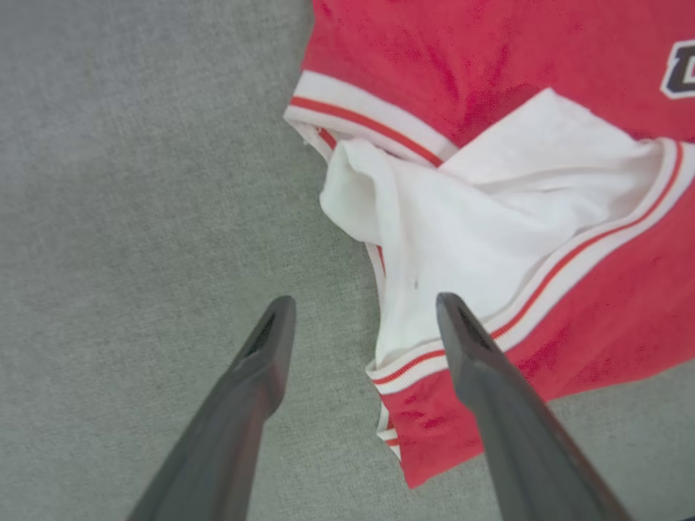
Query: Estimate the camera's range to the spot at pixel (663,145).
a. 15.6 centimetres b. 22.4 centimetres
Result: a. 15.6 centimetres
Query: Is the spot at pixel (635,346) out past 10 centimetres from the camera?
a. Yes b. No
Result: a. Yes
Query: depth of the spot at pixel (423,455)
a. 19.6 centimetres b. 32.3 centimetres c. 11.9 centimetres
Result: a. 19.6 centimetres
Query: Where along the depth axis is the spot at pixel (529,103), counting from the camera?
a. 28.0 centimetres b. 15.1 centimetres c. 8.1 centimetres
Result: b. 15.1 centimetres
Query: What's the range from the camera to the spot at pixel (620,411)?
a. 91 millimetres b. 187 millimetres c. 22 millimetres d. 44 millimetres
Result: b. 187 millimetres
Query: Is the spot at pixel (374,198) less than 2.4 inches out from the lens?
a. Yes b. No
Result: b. No
